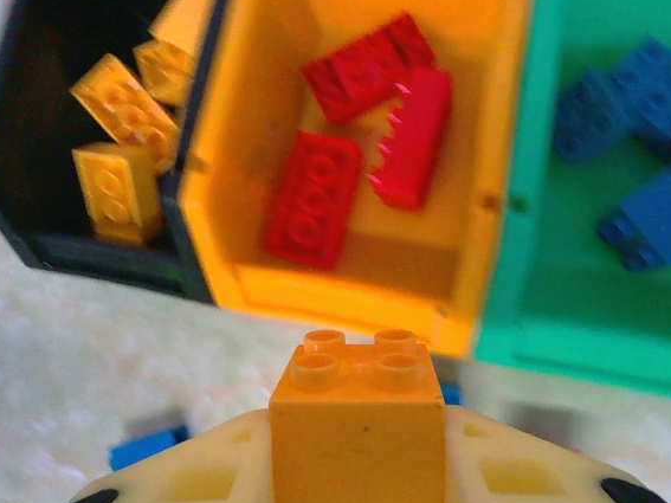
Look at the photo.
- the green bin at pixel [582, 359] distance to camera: 18.0 cm
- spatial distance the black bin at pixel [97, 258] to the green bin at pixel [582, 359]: 23.2 cm
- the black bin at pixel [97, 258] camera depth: 23.9 cm
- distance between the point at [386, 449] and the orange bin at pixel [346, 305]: 12.9 cm
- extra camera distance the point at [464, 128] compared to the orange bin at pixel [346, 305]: 3.7 cm
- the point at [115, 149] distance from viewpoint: 24.7 cm
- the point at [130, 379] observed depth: 26.7 cm
